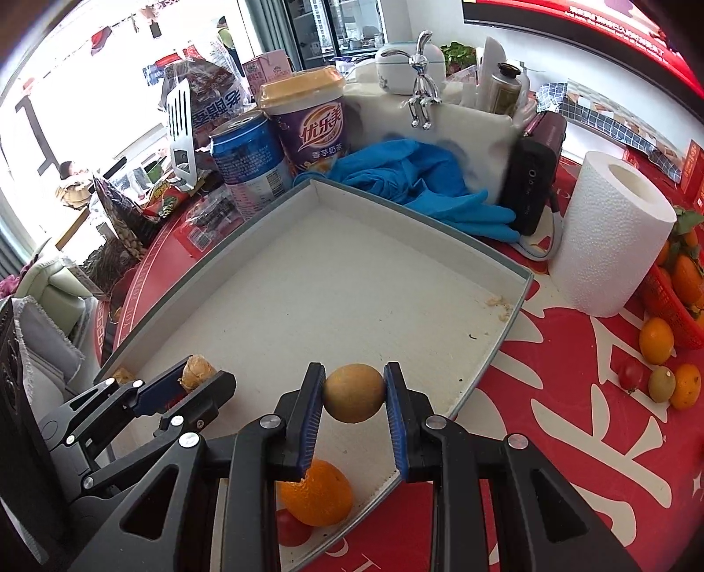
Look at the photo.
[request] Who's farther from the camera here, the orange mandarin at (317, 500) or the shallow white cardboard tray at (281, 246)?
[reply] The shallow white cardboard tray
[request] Who's farther from the camera here, pixel (168, 403) or pixel (393, 498)?
[reply] Pixel (168, 403)
[request] Who's farther from the camera here, pixel (306, 313) or the round brownish-green fruit at (354, 391)?
[reply] Pixel (306, 313)
[request] Who's farther from the camera here, pixel (385, 474) or pixel (416, 442)?
[reply] Pixel (385, 474)
[request] Who's farther from the camera here, pixel (382, 308) or pixel (290, 267)?
[reply] Pixel (290, 267)
[request] The shallow white cardboard tray at (281, 246) to the round brownish-green fruit at (354, 391), how far?
[reply] Around 149 mm
